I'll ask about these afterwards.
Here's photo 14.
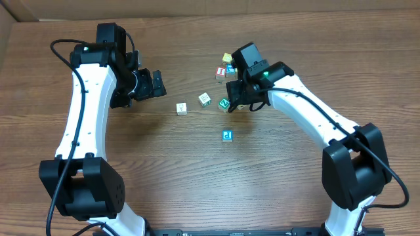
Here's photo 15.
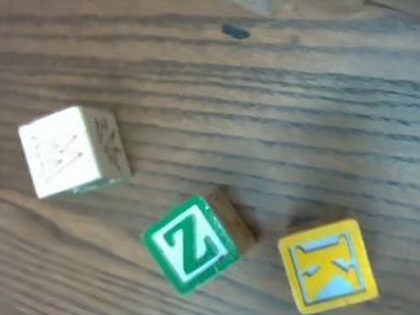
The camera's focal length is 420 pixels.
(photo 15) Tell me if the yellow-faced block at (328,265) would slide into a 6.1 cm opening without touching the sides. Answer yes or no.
yes
